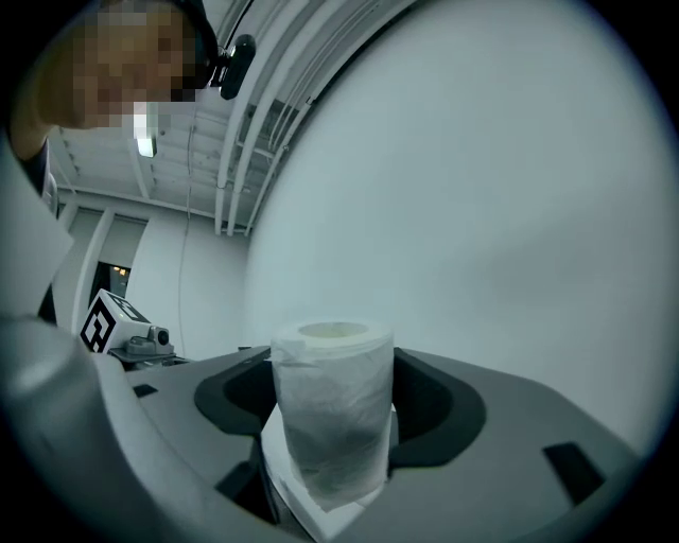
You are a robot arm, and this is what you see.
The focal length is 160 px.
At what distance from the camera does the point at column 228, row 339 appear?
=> 172 cm
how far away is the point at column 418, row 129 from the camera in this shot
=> 23 cm
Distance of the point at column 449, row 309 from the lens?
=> 16 cm
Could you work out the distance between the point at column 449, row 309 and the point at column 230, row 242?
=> 278 cm
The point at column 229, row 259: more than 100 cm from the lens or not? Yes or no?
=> yes
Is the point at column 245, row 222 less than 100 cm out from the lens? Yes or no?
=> no
